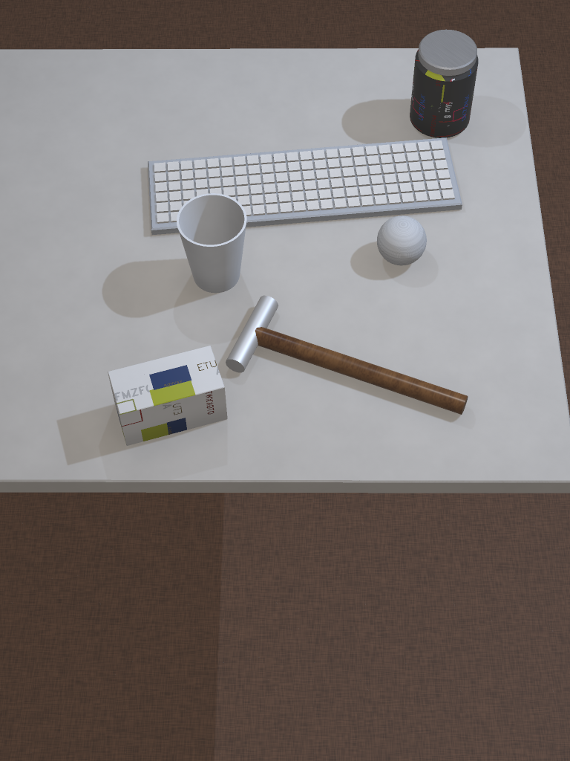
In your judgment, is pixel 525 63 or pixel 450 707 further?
pixel 525 63

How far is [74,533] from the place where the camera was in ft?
7.875

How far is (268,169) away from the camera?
1.786m

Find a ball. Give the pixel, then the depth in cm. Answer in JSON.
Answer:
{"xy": [401, 240], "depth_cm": 165.6}

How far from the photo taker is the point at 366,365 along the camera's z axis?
1.586 meters

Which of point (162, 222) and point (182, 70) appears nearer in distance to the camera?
point (162, 222)

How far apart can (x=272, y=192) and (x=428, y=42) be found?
0.302 m

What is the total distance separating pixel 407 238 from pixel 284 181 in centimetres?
22.2

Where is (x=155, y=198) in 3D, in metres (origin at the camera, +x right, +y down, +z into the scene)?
(-0.182, -0.256, 1.762)

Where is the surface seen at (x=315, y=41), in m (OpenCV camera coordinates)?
(0.078, -0.853, 3.161)

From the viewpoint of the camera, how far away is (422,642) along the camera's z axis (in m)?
2.271

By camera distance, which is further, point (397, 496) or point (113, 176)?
point (397, 496)

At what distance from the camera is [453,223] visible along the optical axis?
174.9 centimetres

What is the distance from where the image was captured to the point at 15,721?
2198 millimetres

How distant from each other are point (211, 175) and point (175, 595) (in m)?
0.884

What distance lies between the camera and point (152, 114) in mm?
1873

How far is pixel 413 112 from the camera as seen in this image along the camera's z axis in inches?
71.93

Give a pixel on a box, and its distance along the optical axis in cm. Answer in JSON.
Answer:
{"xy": [168, 394], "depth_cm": 150.7}

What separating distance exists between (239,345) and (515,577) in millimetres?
973
